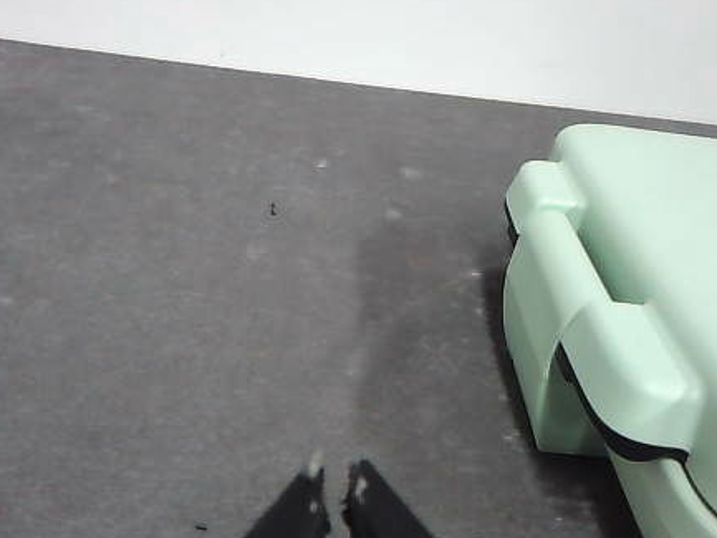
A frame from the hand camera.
> Please tell me whether pixel (x=43, y=254) or pixel (x=512, y=457) is farther from the camera.
(A) pixel (x=512, y=457) (B) pixel (x=43, y=254)
(B)
> Could you tell me how far apart pixel (x=590, y=90) and pixel (x=512, y=457) really are?
(A) 88.3 centimeters (B) 50.8 centimeters
(B)
> What depth would a depth sensor at the camera report for pixel (x=590, y=90)?
(A) 44.2 centimeters (B) 72.0 centimeters
(B)
> Where along the depth axis is pixel (x=565, y=313), counting from the camera?
(A) 17.1 centimeters (B) 27.1 centimeters (C) 43.1 centimeters
(B)
> Which object has the greater depth, pixel (x=428, y=269) or pixel (x=434, y=509)?
(A) pixel (x=428, y=269) (B) pixel (x=434, y=509)
(A)
